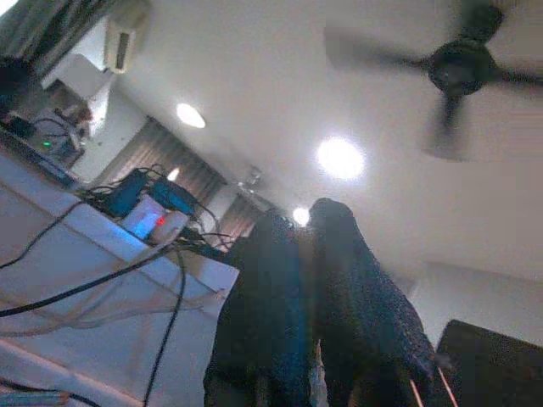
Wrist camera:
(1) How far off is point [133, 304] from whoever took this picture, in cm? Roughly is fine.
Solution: Roughly 49 cm.
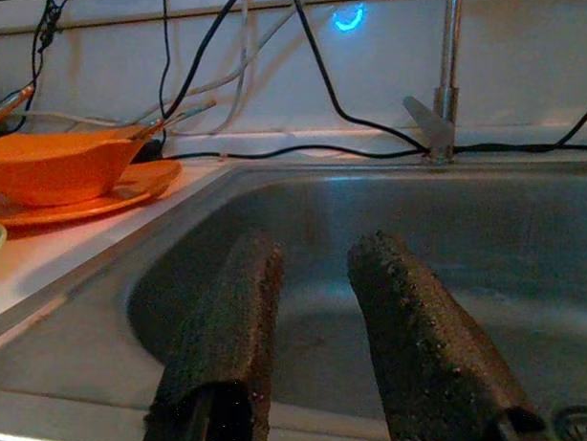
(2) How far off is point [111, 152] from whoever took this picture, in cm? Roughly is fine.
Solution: Roughly 35 cm.
